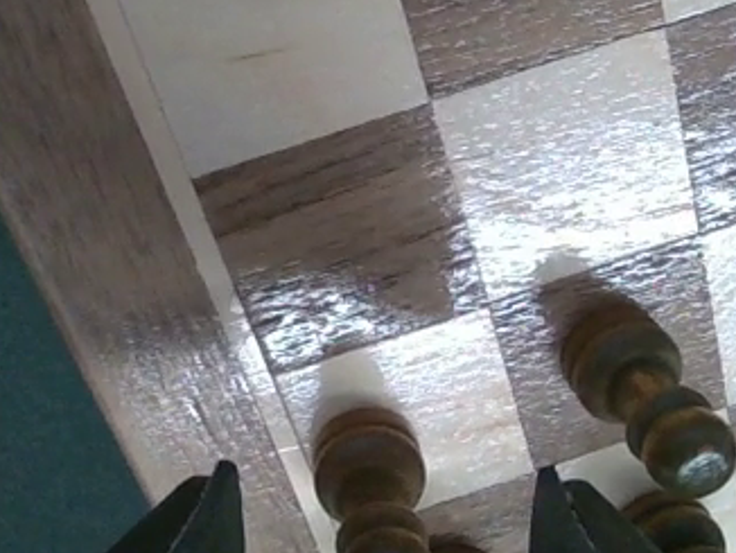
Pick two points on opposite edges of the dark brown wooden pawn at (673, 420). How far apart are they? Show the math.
Physical span: about 2.8 cm
Opposite edges: (579, 322), (728, 477)
Apparent span = sqrt((728 - 579)^2 + (477 - 322)^2) = 215 px
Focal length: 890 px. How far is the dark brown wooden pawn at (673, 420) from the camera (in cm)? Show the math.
Depth = focal length * physical span / apparent span = 890 * 2.8 / 215 = 11.6 cm
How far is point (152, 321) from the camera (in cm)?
11.4
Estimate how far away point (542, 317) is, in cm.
12.2
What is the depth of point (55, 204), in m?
0.107
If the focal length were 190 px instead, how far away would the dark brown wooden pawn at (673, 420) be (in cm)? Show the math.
Depth = focal length * physical span / apparent span = 190 * 2.8 / 215 = 2.5 cm
